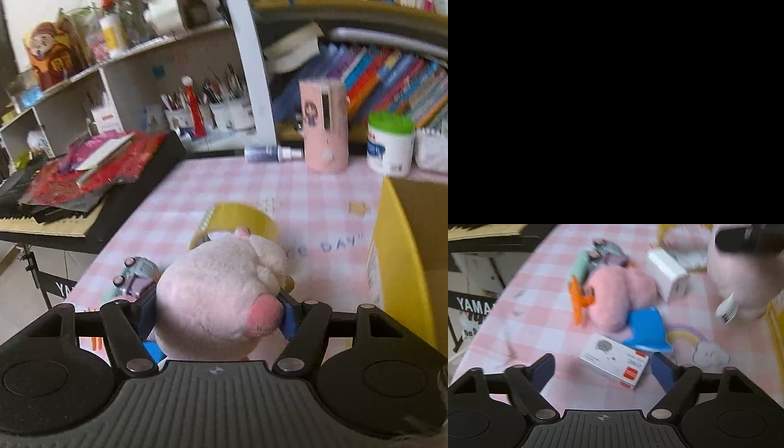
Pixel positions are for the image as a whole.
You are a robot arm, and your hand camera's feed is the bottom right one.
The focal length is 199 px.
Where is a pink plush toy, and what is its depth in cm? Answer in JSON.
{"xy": [619, 295], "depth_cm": 18.0}
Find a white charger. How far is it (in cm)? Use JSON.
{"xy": [667, 273], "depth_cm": 20.2}
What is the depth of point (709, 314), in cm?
21.3
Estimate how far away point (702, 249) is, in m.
0.30
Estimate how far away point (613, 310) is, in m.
0.18
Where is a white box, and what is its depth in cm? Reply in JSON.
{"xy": [614, 361], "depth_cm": 16.6}
